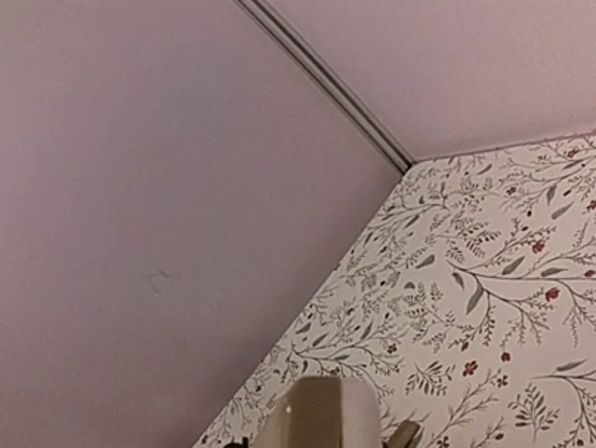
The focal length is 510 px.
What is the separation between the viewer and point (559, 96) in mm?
565

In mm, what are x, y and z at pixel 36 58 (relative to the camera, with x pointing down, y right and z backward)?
(-257, -411, -690)

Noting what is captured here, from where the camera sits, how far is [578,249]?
443 millimetres

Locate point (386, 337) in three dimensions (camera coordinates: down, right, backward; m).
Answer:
(0.137, 0.106, -0.592)

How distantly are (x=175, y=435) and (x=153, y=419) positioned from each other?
1.89 inches

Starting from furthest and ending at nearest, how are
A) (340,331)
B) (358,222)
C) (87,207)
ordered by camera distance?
(358,222)
(87,207)
(340,331)

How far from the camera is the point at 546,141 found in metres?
0.623

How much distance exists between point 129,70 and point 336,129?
0.380 m

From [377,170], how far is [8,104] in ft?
2.158

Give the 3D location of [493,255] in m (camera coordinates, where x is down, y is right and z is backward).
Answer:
(0.036, 0.221, -0.543)

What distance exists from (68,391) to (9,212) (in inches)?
11.47

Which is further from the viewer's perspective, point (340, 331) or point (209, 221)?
point (209, 221)

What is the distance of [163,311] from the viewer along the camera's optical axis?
77.5cm

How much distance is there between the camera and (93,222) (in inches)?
28.81

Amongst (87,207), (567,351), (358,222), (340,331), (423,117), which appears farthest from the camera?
(358,222)

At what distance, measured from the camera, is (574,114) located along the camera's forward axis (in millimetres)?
567

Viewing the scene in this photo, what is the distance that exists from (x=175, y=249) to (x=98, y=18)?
398mm

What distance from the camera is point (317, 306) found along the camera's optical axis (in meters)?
0.783

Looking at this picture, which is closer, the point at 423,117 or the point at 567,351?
the point at 567,351

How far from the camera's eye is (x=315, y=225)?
2.902 ft

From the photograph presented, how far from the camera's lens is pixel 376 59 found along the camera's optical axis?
30.05 inches

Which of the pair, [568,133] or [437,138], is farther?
[437,138]

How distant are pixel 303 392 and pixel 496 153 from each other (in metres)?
0.695
